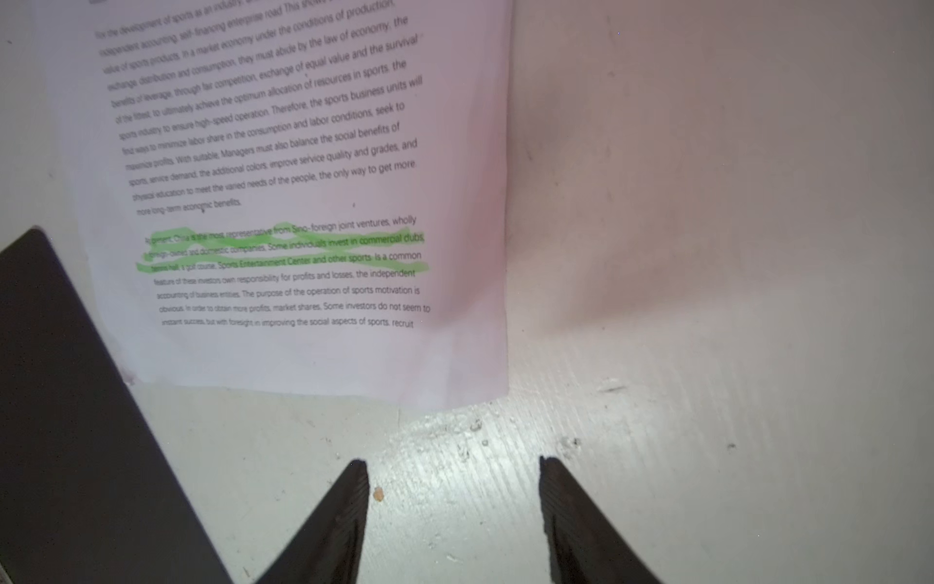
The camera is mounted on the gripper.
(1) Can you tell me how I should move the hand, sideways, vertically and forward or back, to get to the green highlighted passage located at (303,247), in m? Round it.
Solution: 0.06 m left; 0.04 m up; 0.08 m forward
